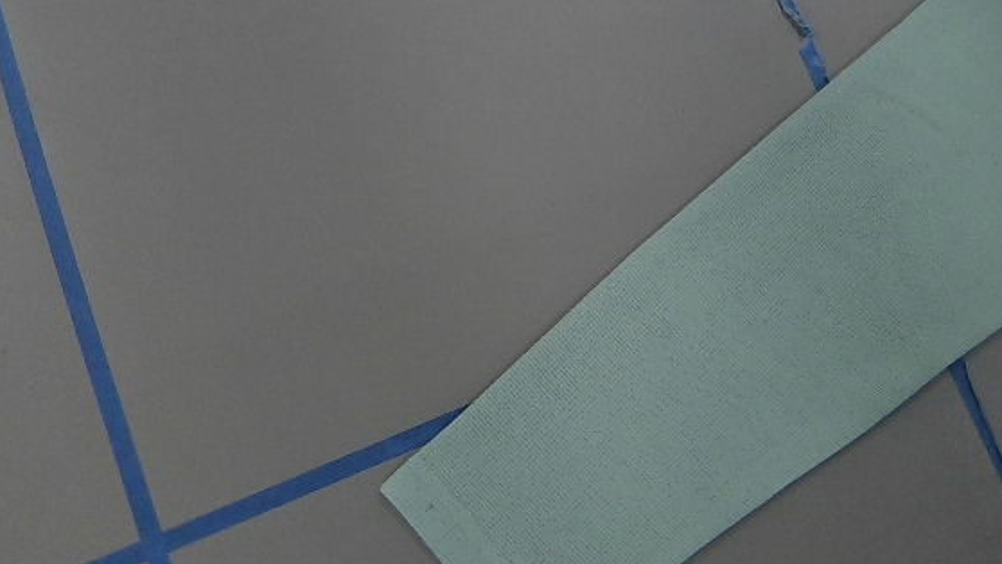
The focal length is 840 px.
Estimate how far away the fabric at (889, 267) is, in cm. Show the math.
Actual span ~ 15.2 cm
Endpoints: (760, 144), (972, 346)
Span in the image = sqrt((972 - 760)**2 + (346 - 144)**2) = 293 px
Depth = focal length * actual span / span in the image = 840 * 15.2 / 293 = 43.6 cm
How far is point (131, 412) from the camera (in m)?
0.405
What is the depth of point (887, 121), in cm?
45.9
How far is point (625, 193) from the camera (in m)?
0.442
